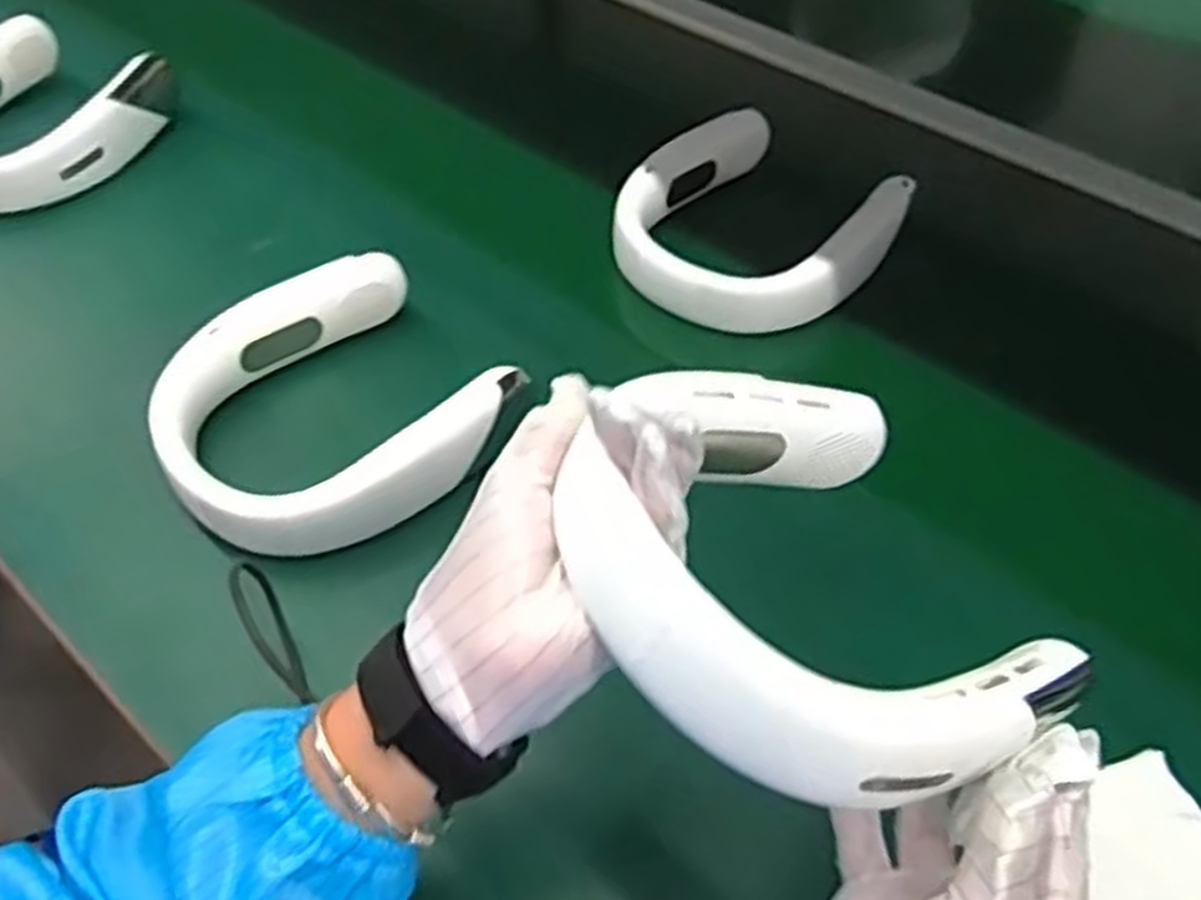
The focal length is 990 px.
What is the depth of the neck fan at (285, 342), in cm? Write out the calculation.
Edge pixels: (407, 277), (191, 518)
Real size ≈ 20.0 cm
Apparent size = sqrt((407 - 191)^2 + (518 - 277)^2) = 324 px
Distance from the camera = focal length * real size / apparent size = 990 * 20.0 / 324 = 61.1 cm
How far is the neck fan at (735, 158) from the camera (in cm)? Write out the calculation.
Edge pixels: (630, 173), (868, 280)
Real size ≈ 19.2 cm
Apparent size = sqrt((868 - 630)^2 + (280 - 173)^2) = 261 px
Distance from the camera = focal length * real size / apparent size = 990 * 19.2 / 261 = 72.8 cm
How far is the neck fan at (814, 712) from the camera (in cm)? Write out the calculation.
Edge pixels: (560, 466), (1060, 720)
Real size ≈ 21.3 cm
Apparent size = sqrt((1060 - 560)^2 + (720 - 466)^2) = 561 px
Distance from the camera = focal length * real size / apparent size = 990 * 21.3 / 561 = 37.6 cm
